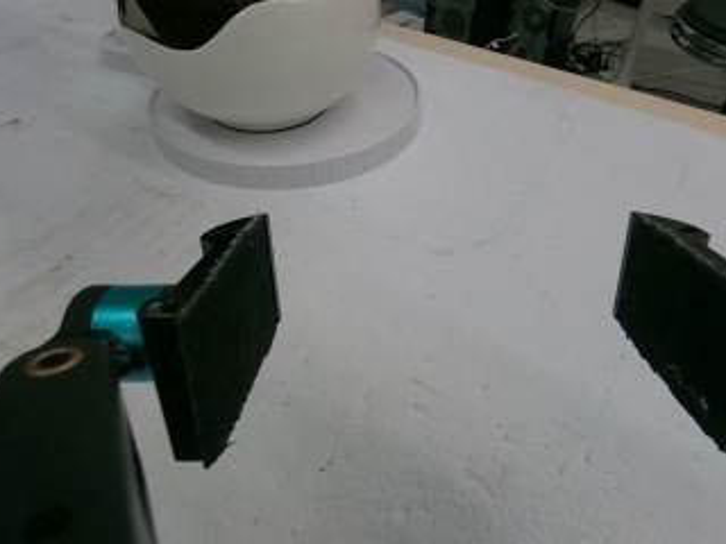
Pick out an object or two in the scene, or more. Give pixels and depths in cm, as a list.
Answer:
- bowl (257, 57): 22.9 cm

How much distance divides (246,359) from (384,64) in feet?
0.999

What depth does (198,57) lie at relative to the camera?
0.752ft

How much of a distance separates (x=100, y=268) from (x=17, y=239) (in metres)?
0.050

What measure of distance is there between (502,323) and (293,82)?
153 millimetres

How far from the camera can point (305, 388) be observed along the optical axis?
0.609 ft

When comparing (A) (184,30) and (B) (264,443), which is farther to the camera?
(A) (184,30)

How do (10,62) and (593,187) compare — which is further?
(10,62)

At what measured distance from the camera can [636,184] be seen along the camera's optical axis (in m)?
0.268

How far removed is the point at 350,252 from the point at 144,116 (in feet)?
0.609

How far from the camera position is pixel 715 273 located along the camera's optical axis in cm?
7.6

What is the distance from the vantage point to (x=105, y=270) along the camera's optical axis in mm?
232

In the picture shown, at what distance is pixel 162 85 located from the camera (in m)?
0.260

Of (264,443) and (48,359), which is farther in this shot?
(264,443)

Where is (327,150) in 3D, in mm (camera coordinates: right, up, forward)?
(-19, 66, 273)

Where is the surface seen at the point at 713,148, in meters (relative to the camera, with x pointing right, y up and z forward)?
(0.223, 0.079, 0.293)

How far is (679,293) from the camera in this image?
0.276 ft

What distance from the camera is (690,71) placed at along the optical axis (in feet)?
5.549
